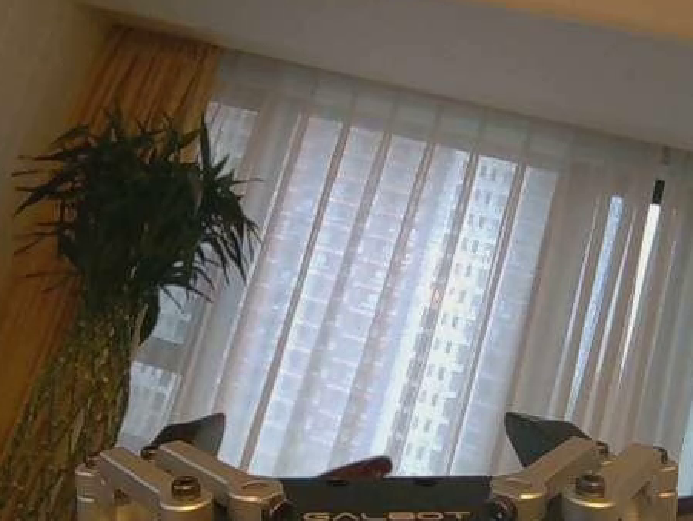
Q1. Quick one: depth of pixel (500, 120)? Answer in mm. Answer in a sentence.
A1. Relative to the camera, pixel (500, 120) sits at a depth of 2641mm.

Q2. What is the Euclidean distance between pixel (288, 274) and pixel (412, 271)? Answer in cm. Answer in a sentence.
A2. distance from pixel (288, 274) to pixel (412, 271) is roughly 52.7cm

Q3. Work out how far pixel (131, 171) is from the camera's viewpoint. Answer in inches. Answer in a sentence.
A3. The distance between the lens and pixel (131, 171) is 70.9in.

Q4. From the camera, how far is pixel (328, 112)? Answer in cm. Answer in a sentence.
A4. The z-distance from the camera to pixel (328, 112) is 271.9cm.

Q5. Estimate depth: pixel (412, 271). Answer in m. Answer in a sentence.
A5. Pixel (412, 271) lies at roughly 2.541m from the camera.

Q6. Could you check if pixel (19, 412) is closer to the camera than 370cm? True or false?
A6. true

